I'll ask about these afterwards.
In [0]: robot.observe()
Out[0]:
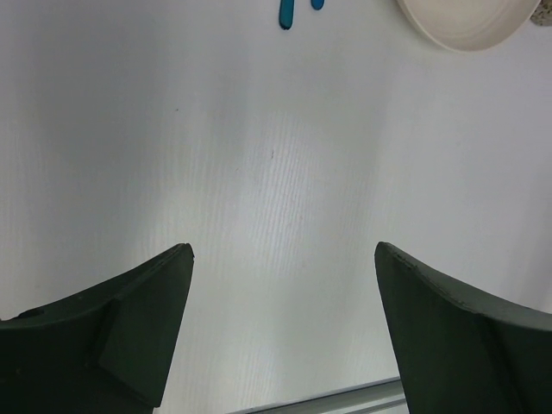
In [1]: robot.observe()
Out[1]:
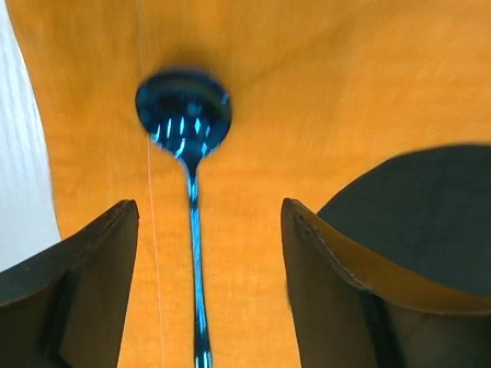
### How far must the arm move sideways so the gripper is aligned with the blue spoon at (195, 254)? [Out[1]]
Best guess: 0.6 centimetres to the left.

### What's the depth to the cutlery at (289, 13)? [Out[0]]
Approximately 26.0 centimetres.

